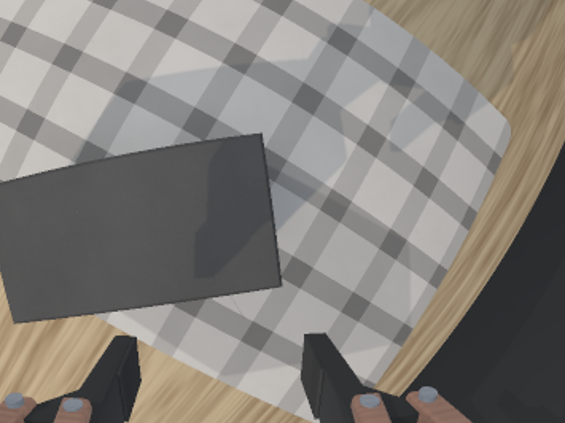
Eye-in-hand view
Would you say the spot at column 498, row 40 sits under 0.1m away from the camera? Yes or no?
no
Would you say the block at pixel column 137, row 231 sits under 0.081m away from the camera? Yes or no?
no
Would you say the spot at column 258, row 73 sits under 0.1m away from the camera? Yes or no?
no
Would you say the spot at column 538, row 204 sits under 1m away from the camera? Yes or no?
yes
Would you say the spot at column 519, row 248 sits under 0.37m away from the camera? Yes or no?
no
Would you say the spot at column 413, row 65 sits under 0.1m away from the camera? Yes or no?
no
